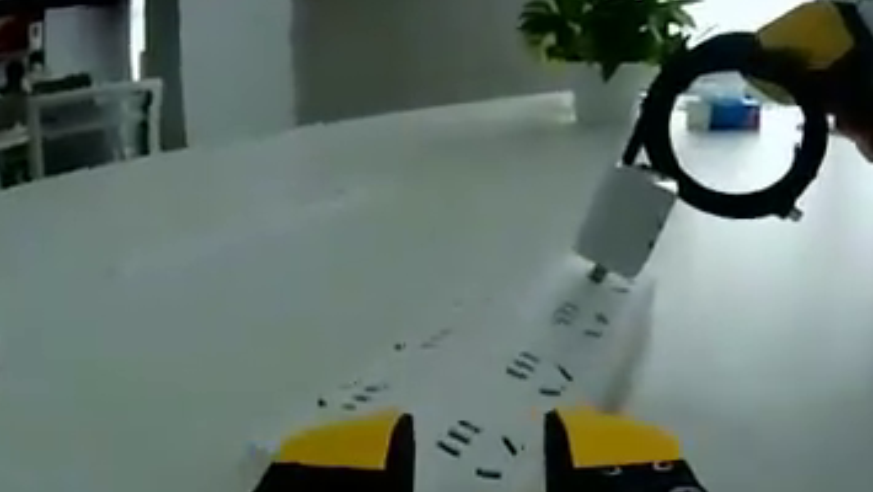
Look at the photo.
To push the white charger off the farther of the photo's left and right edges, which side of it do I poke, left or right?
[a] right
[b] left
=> a
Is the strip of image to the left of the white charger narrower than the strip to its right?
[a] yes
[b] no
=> b
